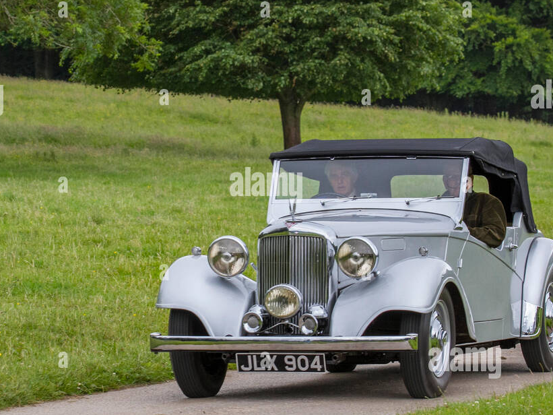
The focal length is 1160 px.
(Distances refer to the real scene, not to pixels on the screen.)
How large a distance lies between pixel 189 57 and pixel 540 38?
105 feet

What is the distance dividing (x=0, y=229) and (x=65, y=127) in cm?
2308

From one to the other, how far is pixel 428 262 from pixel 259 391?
6.26 feet

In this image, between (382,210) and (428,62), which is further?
(428,62)

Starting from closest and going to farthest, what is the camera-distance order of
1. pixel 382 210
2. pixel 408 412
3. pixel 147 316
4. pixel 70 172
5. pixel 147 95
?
pixel 408 412
pixel 382 210
pixel 147 316
pixel 70 172
pixel 147 95

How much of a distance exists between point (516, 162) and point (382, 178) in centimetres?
188

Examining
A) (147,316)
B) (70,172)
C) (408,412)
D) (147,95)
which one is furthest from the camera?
(147,95)

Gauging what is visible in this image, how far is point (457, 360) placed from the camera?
32.5 feet

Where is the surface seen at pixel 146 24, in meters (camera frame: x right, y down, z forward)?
(-3.37, -4.74, 30.01)

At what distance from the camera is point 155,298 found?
13.8m

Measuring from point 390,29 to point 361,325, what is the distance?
1013 inches

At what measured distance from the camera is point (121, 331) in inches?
471

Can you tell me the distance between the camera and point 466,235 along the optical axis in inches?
377

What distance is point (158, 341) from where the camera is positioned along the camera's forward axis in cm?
893

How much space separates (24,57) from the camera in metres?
71.7

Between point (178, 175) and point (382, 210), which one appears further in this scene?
point (178, 175)

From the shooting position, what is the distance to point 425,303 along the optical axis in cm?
856

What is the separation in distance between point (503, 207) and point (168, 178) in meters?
18.1

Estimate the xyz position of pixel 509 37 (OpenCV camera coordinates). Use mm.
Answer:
(11909, -8690, 59277)

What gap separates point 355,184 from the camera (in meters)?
10.3

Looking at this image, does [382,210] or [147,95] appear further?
[147,95]

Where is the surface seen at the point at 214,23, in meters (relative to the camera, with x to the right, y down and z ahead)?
(-1.85, -5.49, 34.59)

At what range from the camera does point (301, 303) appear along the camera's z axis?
8.84 m
